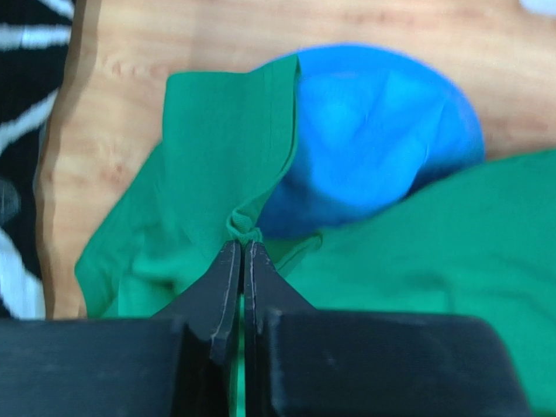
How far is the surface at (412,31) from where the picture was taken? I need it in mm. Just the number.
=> 307
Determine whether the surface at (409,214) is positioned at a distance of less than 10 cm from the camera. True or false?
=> false
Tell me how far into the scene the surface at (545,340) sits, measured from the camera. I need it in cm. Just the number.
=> 30.1
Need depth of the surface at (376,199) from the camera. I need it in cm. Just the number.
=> 28.4
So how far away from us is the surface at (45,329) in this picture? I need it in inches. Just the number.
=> 1.3
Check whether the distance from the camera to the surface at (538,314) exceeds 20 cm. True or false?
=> true
